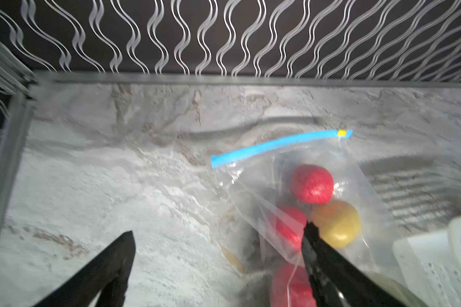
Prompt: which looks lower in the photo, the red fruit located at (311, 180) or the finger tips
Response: the finger tips

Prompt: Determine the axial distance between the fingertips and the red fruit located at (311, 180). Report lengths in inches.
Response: about 5.3 in

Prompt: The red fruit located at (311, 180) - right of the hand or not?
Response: yes

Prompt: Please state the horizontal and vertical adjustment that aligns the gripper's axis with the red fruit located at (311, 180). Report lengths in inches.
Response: right: 5.3 in and down: 2.6 in

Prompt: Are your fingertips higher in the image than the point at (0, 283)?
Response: yes

